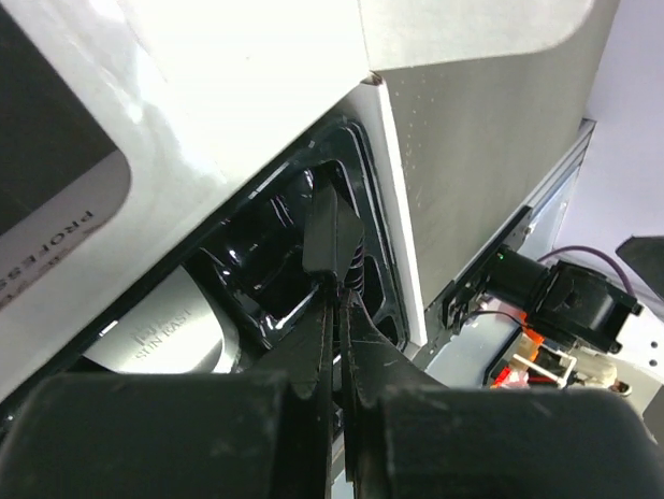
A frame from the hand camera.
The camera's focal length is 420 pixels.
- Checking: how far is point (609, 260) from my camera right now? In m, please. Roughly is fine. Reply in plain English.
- Looking through the camera, point (609, 260) is about 0.61 meters away.
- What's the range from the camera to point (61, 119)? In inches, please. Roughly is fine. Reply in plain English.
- Measured from the camera, point (61, 119) is 5 inches away.
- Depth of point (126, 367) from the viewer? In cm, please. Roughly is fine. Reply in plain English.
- Looking through the camera, point (126, 367) is about 13 centimeters away.
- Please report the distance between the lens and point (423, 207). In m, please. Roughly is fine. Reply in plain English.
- Point (423, 207) lies at roughly 0.33 meters from the camera.
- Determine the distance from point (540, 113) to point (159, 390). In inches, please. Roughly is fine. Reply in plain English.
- The Euclidean distance from point (540, 113) to point (159, 390) measures 20 inches.
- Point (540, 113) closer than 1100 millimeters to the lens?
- Yes
